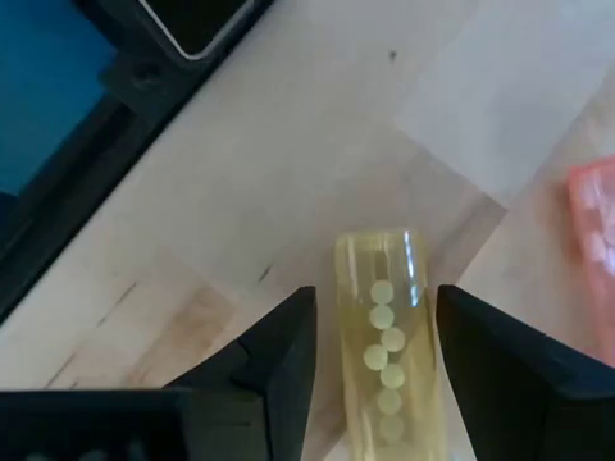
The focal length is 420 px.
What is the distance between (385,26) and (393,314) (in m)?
0.087

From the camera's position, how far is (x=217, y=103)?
12.9cm

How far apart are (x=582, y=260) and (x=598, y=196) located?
1.8cm

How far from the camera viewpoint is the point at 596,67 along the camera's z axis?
11.8 cm

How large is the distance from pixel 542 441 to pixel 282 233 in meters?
0.082

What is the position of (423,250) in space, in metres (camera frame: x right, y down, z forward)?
(0.033, 0.006, 0.117)

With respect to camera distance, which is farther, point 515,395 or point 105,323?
point 105,323

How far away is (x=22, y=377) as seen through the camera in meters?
0.126

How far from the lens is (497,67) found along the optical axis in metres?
0.121

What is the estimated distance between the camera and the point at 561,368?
60 mm

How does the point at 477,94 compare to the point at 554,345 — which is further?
the point at 477,94

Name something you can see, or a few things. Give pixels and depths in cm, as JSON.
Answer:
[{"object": "yellow medicine bottle", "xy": [381, 336], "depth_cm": 11.0}]

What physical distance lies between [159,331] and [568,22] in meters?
0.153

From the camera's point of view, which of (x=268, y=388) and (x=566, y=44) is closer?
(x=268, y=388)

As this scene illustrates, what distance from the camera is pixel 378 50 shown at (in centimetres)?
12.5

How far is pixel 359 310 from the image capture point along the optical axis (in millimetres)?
112

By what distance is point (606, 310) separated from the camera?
0.107 m

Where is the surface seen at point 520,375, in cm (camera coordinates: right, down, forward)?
(3.4, 2.3, 6.3)
